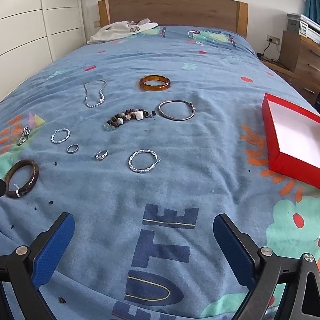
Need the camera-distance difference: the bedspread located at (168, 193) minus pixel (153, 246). approx. 3.6 centimetres
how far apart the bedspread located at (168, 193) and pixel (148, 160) approx. 5.7 centimetres
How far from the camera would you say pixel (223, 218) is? approx. 9.8 centimetres
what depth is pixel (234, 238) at approx. 8.0 centimetres
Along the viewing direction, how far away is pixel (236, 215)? approx. 17.8 centimetres
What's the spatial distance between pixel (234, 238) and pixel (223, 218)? approx. 1.9 centimetres
